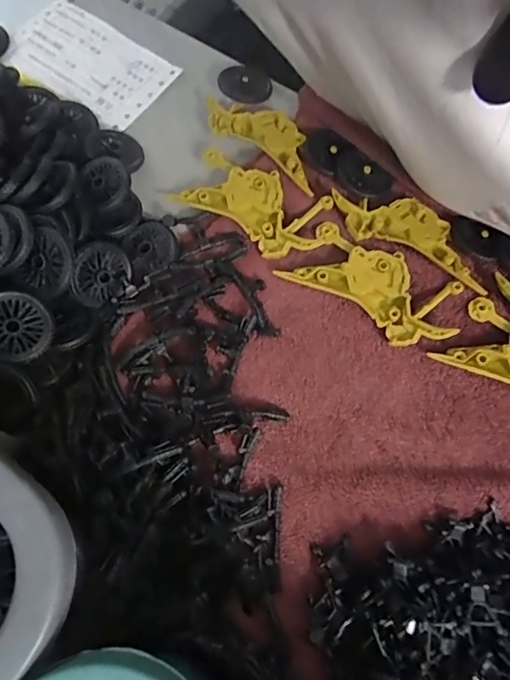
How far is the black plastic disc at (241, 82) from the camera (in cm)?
33.9
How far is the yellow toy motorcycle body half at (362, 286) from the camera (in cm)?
28.5
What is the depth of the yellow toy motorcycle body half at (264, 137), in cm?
32.6
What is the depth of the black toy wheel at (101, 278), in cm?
27.3
